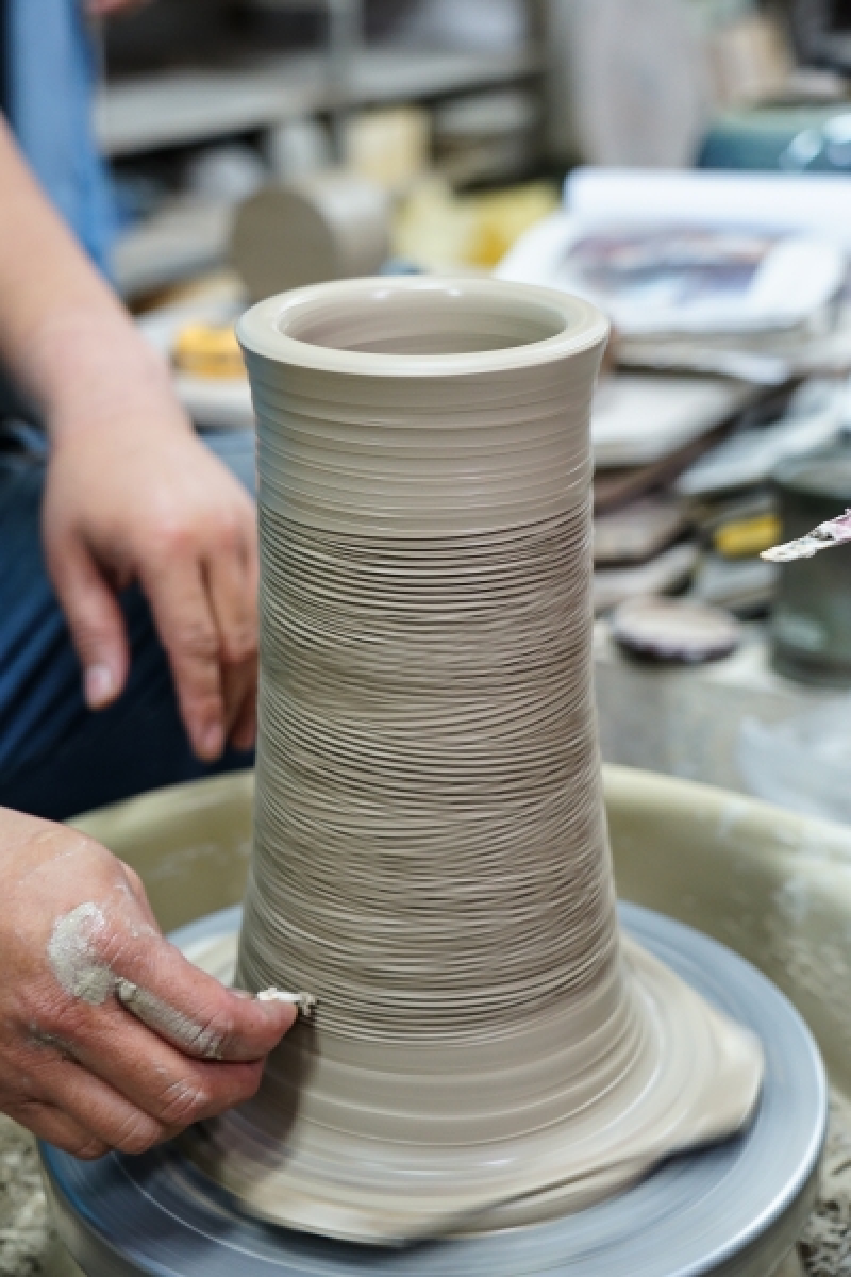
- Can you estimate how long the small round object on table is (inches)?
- 3.2 inches
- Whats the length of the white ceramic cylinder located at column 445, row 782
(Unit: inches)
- 13.7 inches
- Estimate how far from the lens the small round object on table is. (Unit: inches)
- 54.9 inches
